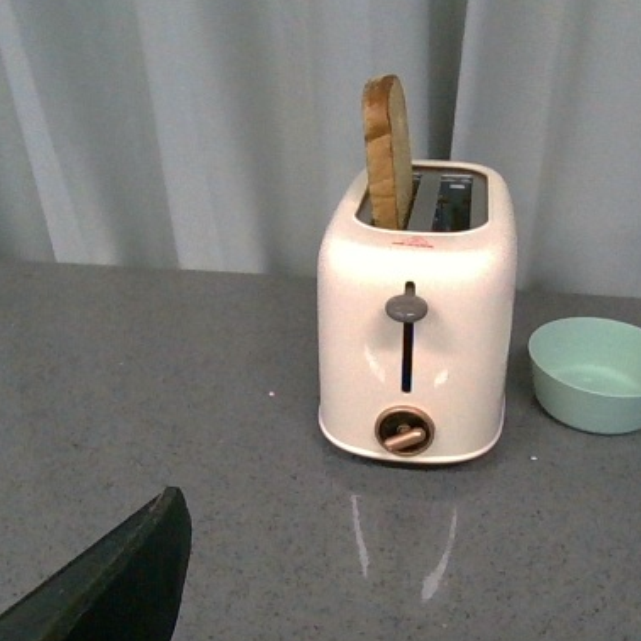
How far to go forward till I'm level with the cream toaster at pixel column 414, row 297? 281 millimetres
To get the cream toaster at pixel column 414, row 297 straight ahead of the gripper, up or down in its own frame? down
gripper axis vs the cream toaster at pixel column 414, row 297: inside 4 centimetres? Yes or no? no
